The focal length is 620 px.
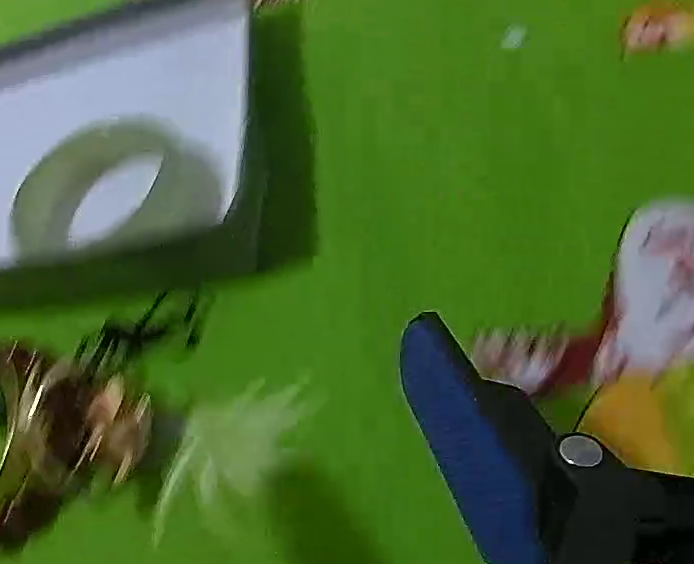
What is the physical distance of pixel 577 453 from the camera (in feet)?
0.273

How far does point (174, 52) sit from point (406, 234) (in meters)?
0.174

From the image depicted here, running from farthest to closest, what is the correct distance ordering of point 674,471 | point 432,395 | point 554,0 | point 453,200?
point 554,0
point 453,200
point 674,471
point 432,395

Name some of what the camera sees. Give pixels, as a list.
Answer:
- gold bangle (25, 434)

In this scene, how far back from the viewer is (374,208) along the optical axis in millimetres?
210

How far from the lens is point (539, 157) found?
20.8cm

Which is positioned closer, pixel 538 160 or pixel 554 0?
pixel 538 160

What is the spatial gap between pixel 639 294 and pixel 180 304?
5.76 inches

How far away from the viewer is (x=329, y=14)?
0.288m

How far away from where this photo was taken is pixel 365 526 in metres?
0.150

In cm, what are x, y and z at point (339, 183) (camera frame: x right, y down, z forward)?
(-0.2, -3.5, 21.9)

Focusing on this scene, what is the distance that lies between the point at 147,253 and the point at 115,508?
0.080 m

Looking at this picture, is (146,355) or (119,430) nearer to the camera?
(119,430)

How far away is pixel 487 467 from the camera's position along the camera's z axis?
8.7 centimetres

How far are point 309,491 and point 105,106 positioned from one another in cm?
21.6

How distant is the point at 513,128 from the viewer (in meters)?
0.218

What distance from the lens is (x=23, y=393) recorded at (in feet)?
0.543

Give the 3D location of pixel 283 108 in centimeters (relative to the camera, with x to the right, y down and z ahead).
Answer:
(-2.6, -7.2, 25.1)
